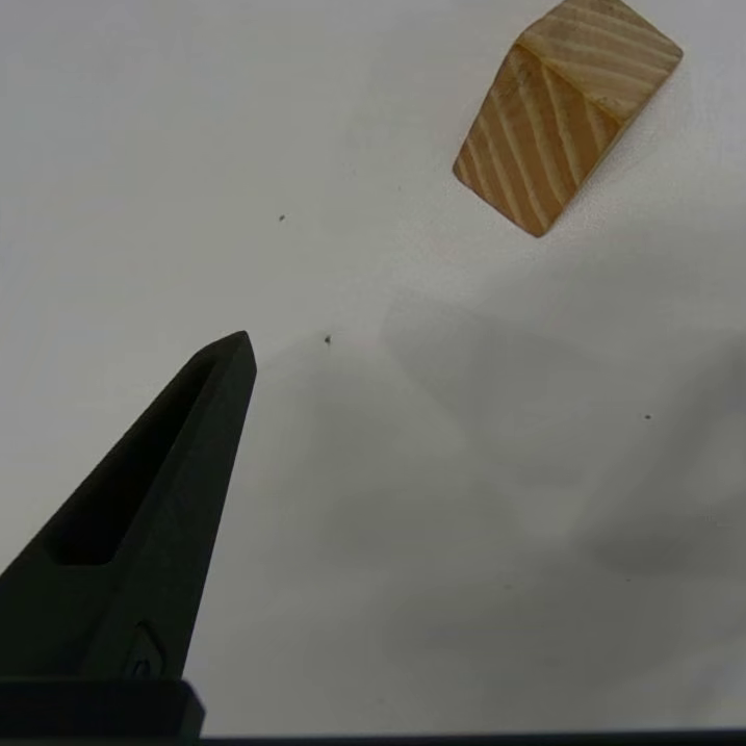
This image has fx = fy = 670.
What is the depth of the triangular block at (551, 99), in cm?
12.4
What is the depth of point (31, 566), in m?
0.071
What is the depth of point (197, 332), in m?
0.157
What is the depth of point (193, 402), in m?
0.100
